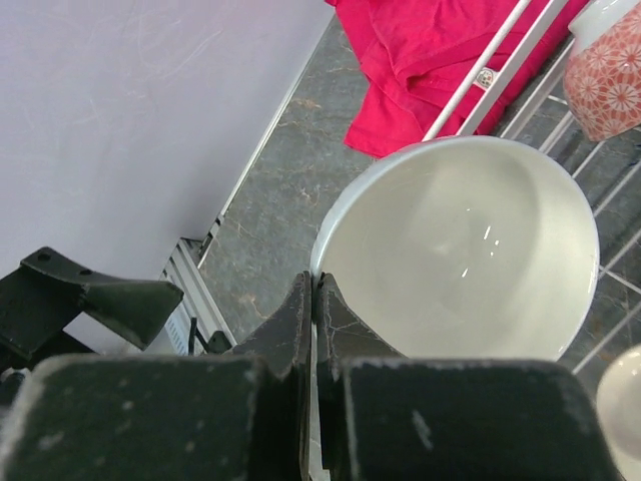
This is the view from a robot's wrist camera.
### How distant is the spot at pixel x=487, y=179 from the spot at pixel x=333, y=292? Answer in centimeters.
8.4 centimeters

### How far back from the lens is the spot at pixel x=44, y=106? Answer in centimeters.
47.4 centimeters

### quick check: the spot at pixel x=202, y=65 or the spot at pixel x=487, y=179 closer to cam?
The spot at pixel x=487, y=179

